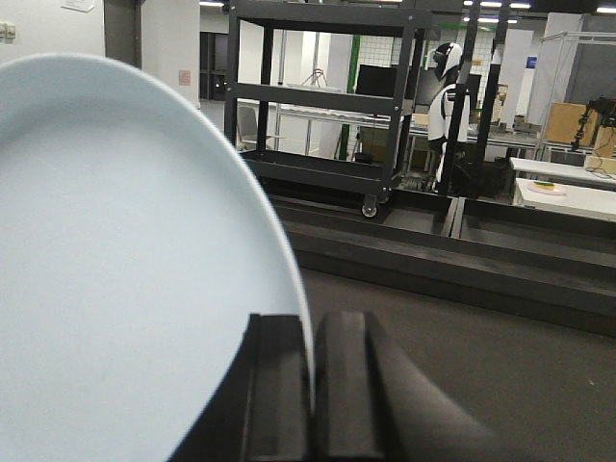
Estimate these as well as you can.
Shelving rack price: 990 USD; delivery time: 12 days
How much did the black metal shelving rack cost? The photo doesn't show what the rack cost, so I can't tell.
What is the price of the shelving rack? 990 USD
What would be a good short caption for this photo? Wrist camera view of a robotics workspace
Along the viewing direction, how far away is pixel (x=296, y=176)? 68 in.
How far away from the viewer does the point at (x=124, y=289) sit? 6 in.
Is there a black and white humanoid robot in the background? Yes, a black and white humanoid robot is standing in the background.
